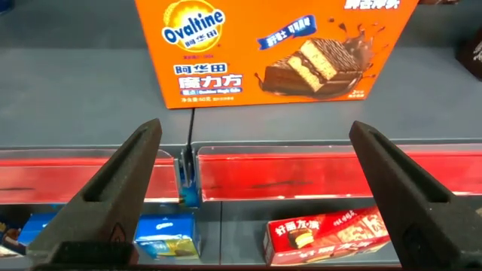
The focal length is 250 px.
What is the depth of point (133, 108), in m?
0.219
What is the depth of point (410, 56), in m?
0.267
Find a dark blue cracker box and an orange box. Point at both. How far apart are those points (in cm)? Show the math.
Dark blue cracker box: pixel (168, 238), depth ≈ 41.8 cm
Orange box: pixel (248, 52), depth ≈ 18.0 cm
Gap in the image plane ≈ 26.9 cm
Depth gap = 41.8 - 18.0 = 23.8 cm
Straight-line distance = √(gap in the image plane² + depth gap²) = √(26.9² + 23.8²) = 35.9 cm
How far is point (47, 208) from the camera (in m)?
0.479
